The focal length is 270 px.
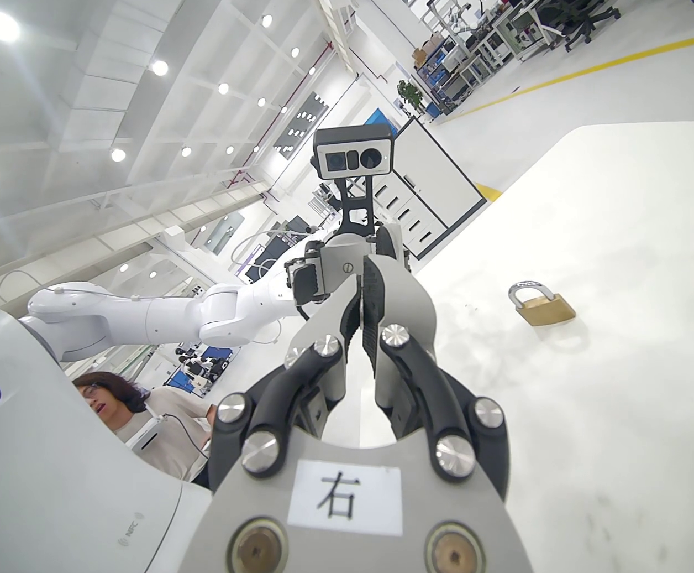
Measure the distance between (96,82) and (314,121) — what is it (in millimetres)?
3939

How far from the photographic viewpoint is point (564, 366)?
0.231 metres

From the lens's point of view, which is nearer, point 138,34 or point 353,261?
point 353,261

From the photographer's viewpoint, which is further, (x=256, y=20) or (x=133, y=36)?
(x=256, y=20)

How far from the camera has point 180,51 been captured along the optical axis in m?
2.788

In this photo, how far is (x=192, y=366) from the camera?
4.249 metres

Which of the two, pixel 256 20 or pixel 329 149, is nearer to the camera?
pixel 329 149

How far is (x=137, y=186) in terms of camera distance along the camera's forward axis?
3700 millimetres

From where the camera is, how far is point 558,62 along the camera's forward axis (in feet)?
8.902

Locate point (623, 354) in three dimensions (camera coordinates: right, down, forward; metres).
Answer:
(0.221, 0.055, 0.199)

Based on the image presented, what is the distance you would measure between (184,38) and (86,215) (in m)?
2.651

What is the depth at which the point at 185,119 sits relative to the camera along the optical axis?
143.61 inches

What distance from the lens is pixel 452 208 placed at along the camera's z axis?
194.7 cm

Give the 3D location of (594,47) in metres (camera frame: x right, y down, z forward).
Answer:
(2.448, -2.340, 2.208)

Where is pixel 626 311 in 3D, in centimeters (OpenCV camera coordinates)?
(24.2, 2.2, 21.5)

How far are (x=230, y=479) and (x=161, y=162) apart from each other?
16.961ft

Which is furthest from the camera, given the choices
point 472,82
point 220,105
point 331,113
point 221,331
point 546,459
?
point 331,113

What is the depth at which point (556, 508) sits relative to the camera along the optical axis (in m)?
0.174

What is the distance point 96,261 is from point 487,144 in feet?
17.050

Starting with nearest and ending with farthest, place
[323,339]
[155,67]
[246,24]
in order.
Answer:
[323,339], [155,67], [246,24]

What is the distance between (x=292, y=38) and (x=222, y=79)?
1.602m

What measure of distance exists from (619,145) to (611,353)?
1.075ft

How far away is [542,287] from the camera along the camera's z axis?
247 mm
